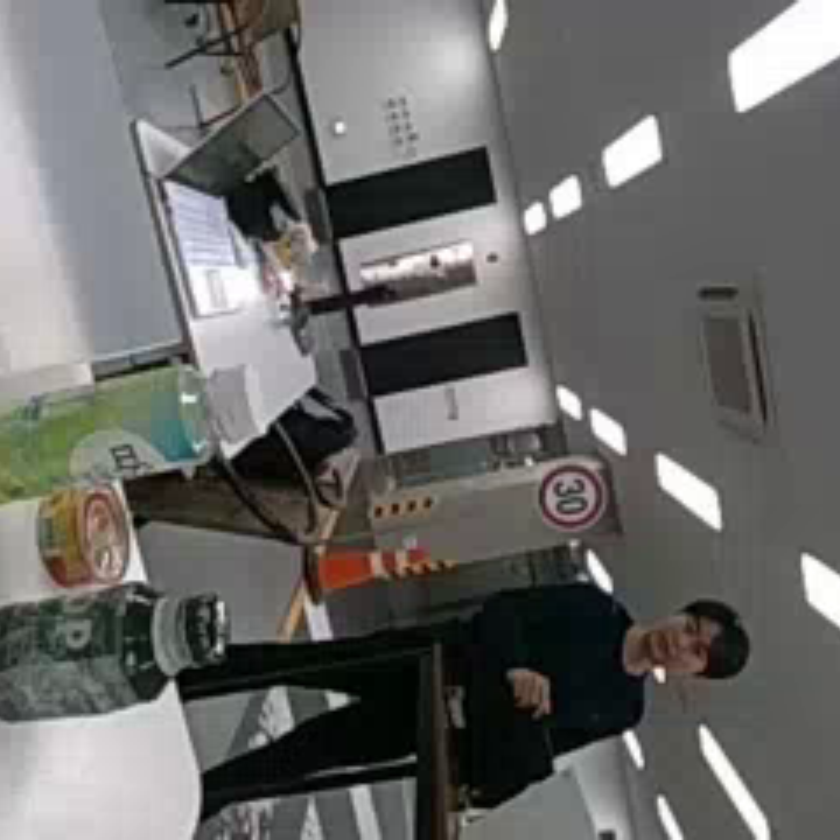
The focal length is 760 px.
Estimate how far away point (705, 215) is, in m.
4.156
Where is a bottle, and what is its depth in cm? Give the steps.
Pixel: (78, 656)
Endpoints: (91, 595), (112, 708)
Span in the image = √((112 − 91)² + (708 − 595)²) = 115 px
Physical span ≈ 6.2 cm
Depth = focal length × physical span / span in the image = 760 × 6.2 / 115 = 41.0 cm
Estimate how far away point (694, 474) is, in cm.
509.3
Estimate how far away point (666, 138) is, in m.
4.450
